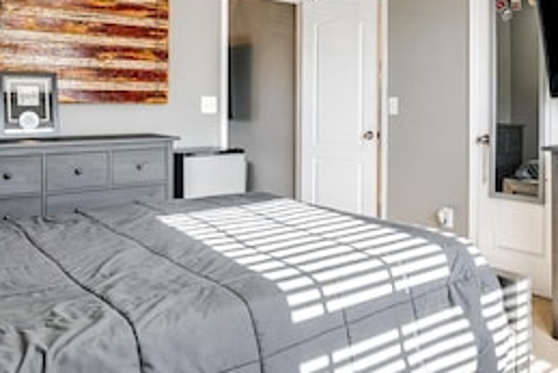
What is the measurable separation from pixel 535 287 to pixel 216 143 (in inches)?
97.9

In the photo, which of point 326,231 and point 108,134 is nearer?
point 326,231

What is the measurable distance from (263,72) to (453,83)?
2355 millimetres

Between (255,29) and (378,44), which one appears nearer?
(378,44)

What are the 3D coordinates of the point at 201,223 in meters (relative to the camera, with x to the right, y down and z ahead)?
(-0.30, 0.13, 2.40)

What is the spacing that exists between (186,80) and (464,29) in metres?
2.08

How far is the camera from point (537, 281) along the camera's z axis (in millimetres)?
3578

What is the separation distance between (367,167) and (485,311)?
104 inches

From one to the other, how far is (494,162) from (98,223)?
2536 mm

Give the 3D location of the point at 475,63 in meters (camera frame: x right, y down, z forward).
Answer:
(1.34, -0.84, 3.71)

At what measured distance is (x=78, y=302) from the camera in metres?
1.55

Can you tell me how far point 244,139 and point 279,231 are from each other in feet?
12.5

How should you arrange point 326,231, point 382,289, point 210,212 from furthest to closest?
point 210,212
point 326,231
point 382,289

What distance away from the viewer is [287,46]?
5.51 meters

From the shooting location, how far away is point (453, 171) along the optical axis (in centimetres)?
400

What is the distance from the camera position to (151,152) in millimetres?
3770

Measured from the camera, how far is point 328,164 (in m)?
4.89

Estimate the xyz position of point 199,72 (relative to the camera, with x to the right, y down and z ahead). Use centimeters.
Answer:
(-60, -90, 437)

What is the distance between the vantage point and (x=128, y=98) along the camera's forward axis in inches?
160

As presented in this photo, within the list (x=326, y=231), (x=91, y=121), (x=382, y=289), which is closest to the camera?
(x=382, y=289)

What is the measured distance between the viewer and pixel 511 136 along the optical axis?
3601 mm

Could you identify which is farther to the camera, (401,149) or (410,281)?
(401,149)

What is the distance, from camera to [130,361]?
138 centimetres
